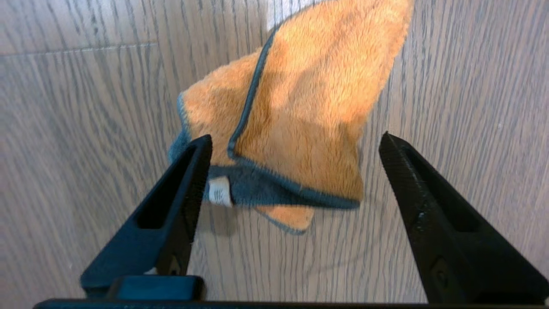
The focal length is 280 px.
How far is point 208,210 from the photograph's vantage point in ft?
0.77

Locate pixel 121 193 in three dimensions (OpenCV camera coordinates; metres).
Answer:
(-0.126, 0.033, 0.225)

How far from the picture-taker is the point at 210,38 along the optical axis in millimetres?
184

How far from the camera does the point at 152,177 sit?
0.22m

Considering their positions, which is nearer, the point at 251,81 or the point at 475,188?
the point at 251,81

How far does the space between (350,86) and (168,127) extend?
13.4 centimetres

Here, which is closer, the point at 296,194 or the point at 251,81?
the point at 296,194

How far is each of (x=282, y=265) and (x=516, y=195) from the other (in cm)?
22.5

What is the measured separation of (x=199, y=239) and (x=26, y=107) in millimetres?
164

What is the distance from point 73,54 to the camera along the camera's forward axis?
18.4cm

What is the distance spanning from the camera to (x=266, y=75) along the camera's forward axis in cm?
17.0

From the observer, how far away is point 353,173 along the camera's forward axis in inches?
5.91

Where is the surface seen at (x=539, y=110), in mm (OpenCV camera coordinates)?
(212, -34, 214)

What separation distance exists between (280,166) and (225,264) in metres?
0.15

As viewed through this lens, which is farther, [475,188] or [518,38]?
[475,188]

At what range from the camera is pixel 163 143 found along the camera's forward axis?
0.21m

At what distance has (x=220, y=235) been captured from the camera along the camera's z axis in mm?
246

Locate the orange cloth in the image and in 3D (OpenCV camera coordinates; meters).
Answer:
(295, 125), at (0.012, -0.016, 0.157)
